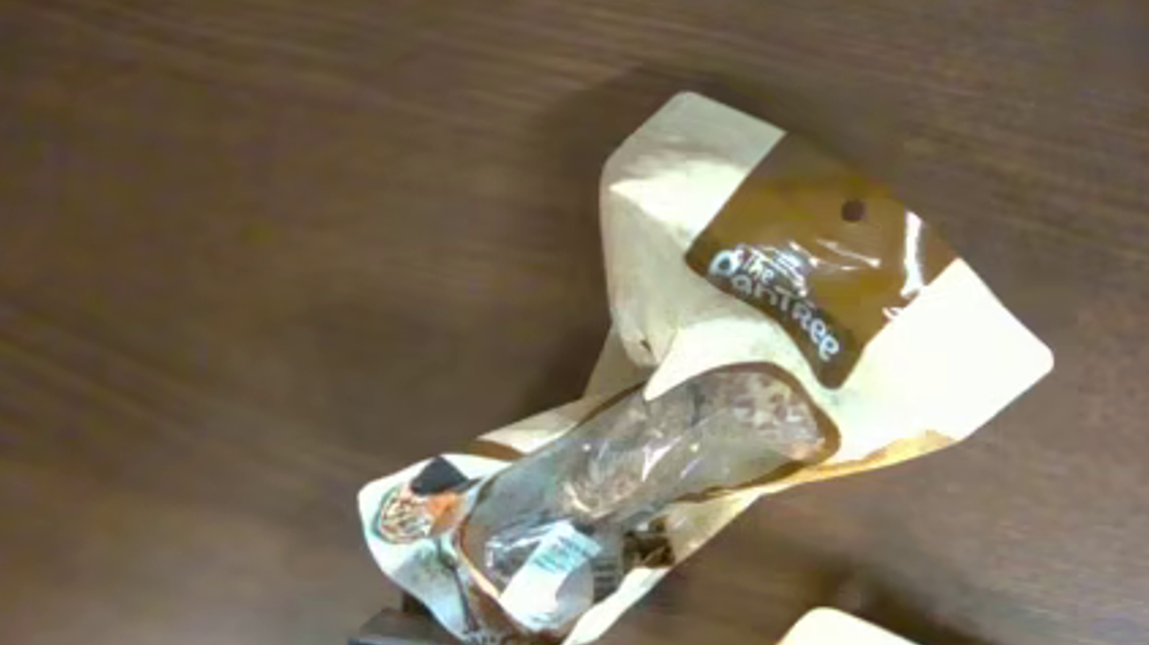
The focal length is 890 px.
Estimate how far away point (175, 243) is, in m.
0.35
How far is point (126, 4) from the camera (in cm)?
35.6
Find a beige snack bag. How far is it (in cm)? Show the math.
Pixel: (818, 349)
Opposite edges: (447, 627), (894, 201)
Apparent size = √((894 - 447)² + (627 - 201)²) = 617 px
Actual size ≈ 20.2 cm
Distance = focal length × actual size / apparent size = 890 × 20.2 / 617 = 29.1 cm
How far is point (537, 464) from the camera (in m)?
0.29
